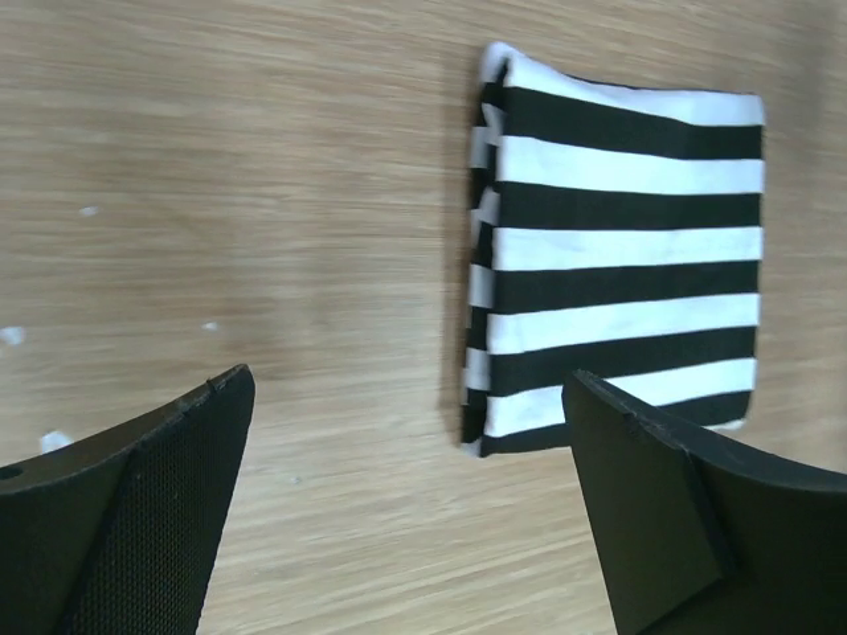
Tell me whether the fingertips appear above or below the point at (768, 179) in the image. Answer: Below.
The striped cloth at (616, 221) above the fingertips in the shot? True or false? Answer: True.
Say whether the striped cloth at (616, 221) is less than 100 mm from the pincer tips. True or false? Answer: False.
